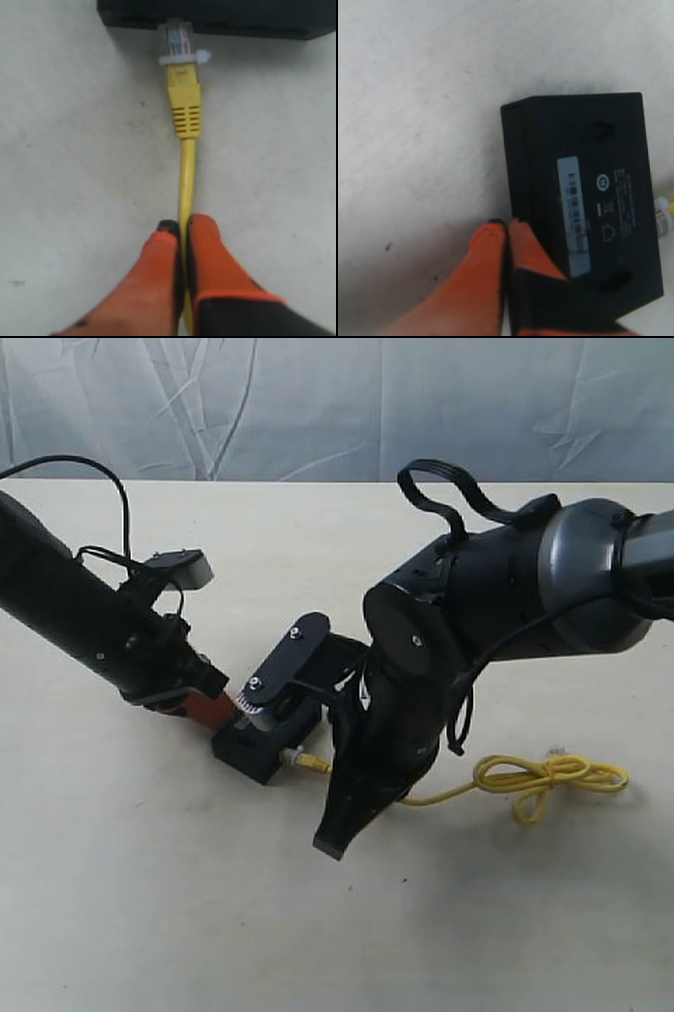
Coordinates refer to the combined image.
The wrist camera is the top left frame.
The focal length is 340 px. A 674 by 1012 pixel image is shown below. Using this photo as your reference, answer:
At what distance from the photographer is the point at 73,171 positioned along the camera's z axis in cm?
13.8

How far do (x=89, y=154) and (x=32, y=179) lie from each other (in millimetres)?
24

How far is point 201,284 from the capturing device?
0.08 m

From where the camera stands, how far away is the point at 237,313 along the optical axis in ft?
0.21

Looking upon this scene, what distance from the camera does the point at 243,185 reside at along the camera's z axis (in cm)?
14.5

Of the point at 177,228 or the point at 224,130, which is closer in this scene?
the point at 177,228

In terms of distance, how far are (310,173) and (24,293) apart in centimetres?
12.8

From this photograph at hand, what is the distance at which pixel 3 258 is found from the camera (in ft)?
0.47

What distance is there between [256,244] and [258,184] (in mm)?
27

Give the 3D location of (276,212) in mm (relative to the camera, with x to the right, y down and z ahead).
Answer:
(47, 19, 149)

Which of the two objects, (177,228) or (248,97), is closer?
(177,228)

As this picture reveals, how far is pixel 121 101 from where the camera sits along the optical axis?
0.441 feet

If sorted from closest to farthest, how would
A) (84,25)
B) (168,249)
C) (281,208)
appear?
(168,249)
(84,25)
(281,208)

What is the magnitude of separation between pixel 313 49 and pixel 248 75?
29mm

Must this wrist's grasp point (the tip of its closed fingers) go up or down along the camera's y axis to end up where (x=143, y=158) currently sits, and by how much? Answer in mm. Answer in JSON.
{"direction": "up", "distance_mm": 32}

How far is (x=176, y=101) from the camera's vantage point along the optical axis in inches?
4.54

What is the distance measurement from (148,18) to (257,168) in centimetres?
7.4

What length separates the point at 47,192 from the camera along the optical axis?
0.14m

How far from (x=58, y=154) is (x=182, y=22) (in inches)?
2.68

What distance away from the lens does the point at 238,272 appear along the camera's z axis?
83 millimetres

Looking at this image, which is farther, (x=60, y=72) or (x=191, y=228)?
(x=60, y=72)

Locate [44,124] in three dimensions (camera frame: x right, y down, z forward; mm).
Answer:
(-47, -17, 134)

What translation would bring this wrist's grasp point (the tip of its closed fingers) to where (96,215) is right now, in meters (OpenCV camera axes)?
(-0.035, -0.009, 0.020)

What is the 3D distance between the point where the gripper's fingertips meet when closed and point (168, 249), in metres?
0.03

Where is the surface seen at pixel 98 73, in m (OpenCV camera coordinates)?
(-0.027, -0.036, 0.132)

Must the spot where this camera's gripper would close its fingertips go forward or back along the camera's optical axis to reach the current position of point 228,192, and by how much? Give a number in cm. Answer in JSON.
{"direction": "forward", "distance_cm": 2.4}

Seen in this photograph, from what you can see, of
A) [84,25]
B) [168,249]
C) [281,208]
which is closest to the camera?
[168,249]
